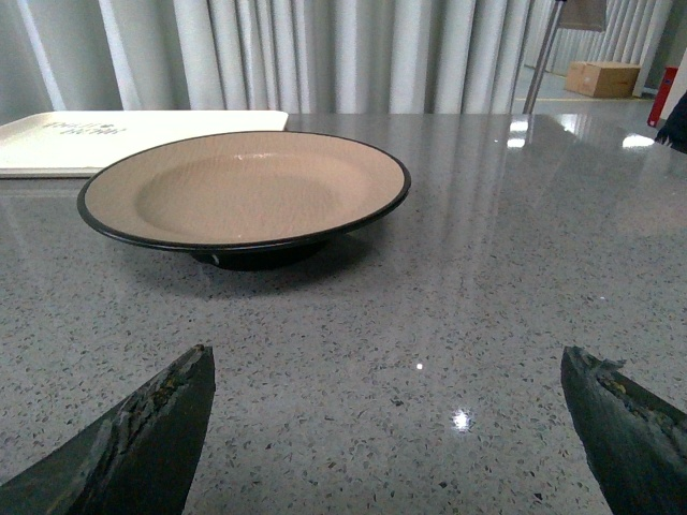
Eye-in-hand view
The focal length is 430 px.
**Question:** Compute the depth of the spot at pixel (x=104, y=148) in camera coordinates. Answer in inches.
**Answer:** About 20.4 in from the camera.

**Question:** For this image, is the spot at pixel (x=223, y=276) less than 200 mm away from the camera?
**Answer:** nope

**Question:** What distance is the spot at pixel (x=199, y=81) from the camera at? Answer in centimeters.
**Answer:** 67.4 cm from the camera.

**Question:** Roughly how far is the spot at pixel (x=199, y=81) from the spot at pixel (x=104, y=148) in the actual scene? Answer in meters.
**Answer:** Estimated: 0.225 m.

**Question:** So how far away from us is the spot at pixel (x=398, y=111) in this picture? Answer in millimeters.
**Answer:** Close to 724 mm.

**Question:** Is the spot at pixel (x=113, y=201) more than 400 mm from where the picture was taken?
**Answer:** nope

